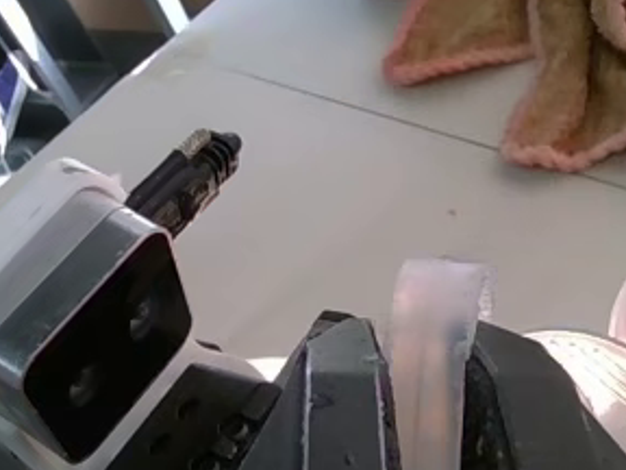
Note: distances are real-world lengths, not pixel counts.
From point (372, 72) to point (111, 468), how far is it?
43.7 centimetres

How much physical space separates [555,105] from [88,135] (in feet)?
1.309

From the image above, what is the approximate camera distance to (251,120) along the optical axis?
0.616 metres

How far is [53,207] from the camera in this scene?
176 mm

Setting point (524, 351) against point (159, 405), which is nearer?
point (524, 351)

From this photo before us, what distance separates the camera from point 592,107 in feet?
1.506

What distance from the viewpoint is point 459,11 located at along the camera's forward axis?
571mm

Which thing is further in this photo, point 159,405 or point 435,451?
point 159,405

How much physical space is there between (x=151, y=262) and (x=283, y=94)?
18.15 inches

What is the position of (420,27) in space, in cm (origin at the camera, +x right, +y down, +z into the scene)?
(7.1, -13.6, 57.7)

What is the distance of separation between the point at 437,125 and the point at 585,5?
0.104 m

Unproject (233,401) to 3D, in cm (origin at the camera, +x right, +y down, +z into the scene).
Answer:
(-1.9, 3.9, 20.0)

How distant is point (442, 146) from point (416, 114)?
4.1cm

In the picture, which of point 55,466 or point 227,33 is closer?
point 55,466

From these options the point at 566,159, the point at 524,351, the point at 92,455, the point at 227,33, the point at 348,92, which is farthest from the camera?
the point at 227,33

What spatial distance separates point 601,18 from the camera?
0.463m

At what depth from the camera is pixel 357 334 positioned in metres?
0.084

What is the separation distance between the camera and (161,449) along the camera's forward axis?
19.5 cm

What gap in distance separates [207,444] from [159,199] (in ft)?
0.192

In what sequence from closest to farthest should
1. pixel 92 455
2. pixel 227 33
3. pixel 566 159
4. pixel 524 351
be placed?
pixel 524 351 < pixel 92 455 < pixel 566 159 < pixel 227 33

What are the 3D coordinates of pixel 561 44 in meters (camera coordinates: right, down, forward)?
(0.138, -0.105, 0.486)

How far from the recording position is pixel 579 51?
0.479m

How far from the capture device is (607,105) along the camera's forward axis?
0.451m
